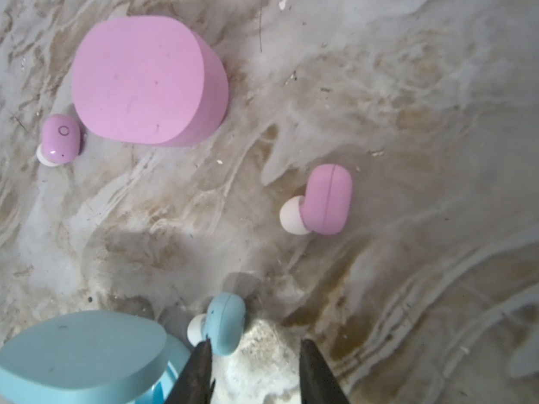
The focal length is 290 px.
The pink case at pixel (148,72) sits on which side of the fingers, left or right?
Left

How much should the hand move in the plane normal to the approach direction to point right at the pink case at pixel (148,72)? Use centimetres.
3.3 centimetres to the left, 7.7 centimetres up

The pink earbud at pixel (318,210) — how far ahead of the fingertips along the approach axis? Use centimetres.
1.6 centimetres

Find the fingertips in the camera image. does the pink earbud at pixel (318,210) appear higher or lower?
Higher

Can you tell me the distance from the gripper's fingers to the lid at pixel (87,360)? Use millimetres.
52 millimetres

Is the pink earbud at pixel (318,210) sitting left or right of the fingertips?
Right

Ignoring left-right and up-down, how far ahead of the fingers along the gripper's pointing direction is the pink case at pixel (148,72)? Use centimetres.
4.0 centimetres

